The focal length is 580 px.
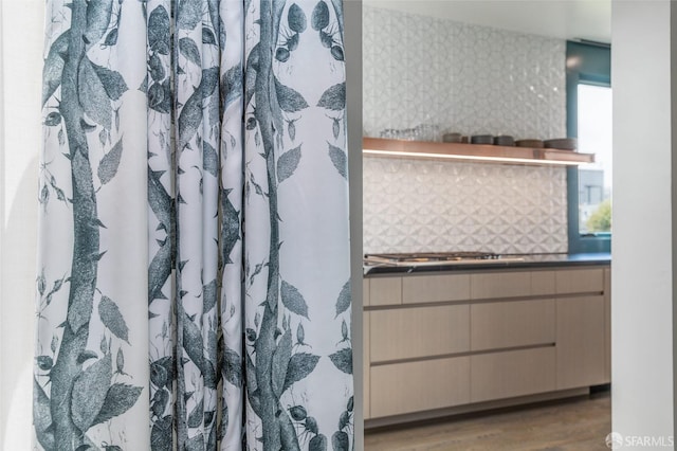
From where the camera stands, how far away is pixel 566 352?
139 inches

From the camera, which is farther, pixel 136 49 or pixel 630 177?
pixel 630 177

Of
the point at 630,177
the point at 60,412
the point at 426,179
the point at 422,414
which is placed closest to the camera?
the point at 60,412

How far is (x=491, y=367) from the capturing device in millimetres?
3297

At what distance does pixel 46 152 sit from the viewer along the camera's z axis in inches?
36.0

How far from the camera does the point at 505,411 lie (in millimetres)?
3383

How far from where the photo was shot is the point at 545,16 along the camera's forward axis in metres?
3.83

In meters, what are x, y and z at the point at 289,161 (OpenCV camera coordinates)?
(-0.09, -0.12, 1.04)

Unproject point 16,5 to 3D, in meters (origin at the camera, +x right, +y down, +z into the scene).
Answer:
(-0.53, -0.36, 0.95)

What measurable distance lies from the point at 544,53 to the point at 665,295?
3.10 m

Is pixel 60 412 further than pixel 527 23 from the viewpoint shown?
No

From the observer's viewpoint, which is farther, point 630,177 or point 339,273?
point 630,177

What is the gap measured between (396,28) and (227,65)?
2.92 meters

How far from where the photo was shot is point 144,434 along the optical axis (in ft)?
3.13

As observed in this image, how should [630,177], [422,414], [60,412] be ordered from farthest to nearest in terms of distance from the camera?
[422,414]
[630,177]
[60,412]

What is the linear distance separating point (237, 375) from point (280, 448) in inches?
6.1

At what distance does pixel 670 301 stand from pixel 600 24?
120 inches

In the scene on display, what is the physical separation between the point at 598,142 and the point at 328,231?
13.1 feet

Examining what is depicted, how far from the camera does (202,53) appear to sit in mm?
1010

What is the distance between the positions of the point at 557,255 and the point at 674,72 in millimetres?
2596

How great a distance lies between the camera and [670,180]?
1545 millimetres

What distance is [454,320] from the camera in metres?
3.20

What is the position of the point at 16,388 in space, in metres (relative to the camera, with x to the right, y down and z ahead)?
(-0.54, 0.27, 0.96)
